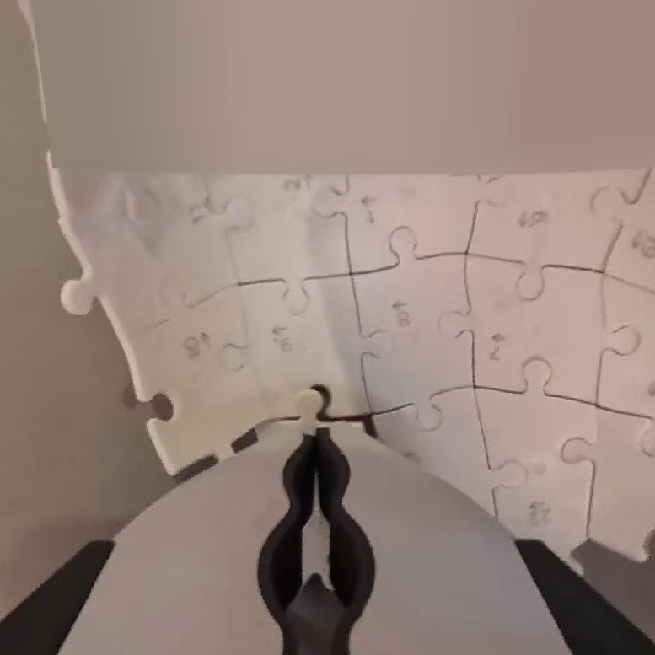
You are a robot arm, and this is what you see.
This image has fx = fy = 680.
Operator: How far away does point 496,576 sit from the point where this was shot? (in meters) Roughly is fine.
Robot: 0.08
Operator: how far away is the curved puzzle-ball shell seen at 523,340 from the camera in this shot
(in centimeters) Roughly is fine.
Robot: 14
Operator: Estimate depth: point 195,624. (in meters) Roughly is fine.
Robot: 0.08
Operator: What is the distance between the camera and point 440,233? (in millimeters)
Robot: 143
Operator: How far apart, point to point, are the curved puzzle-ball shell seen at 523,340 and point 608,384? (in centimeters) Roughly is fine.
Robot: 2
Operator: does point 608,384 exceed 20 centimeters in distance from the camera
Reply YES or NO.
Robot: NO
